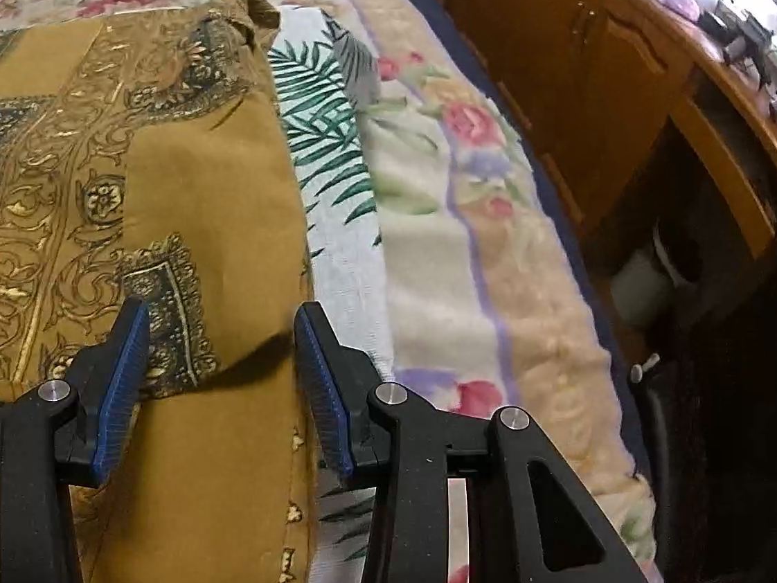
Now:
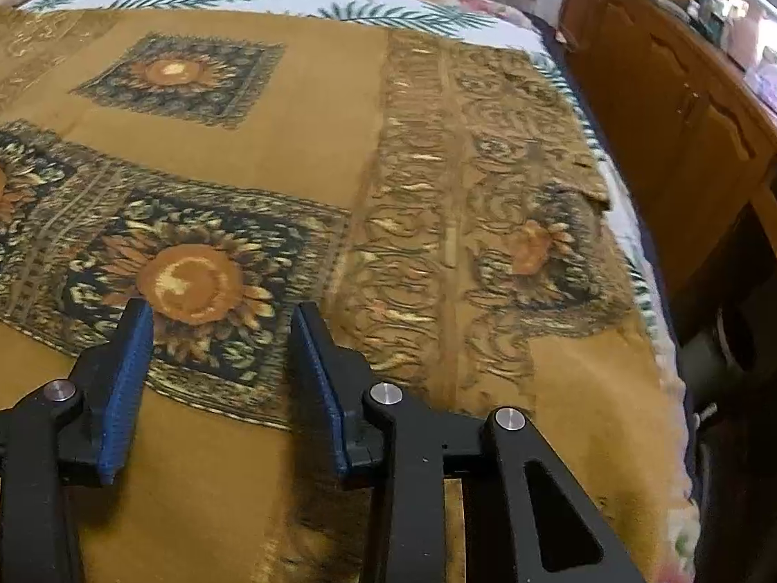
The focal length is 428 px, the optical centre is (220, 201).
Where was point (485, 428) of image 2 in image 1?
on the gripper
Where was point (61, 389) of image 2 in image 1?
on the gripper
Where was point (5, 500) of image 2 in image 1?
on the gripper
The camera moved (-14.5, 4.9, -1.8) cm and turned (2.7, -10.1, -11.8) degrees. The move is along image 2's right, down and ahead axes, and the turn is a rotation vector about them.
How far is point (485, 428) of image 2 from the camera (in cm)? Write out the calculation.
In image 1: it moves with the camera, so can't triangulate
Estimated depth ≈ 6.3 cm
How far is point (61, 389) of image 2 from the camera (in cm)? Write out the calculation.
In image 1: it moves with the camera, so can't triangulate
Estimated depth ≈ 7.5 cm
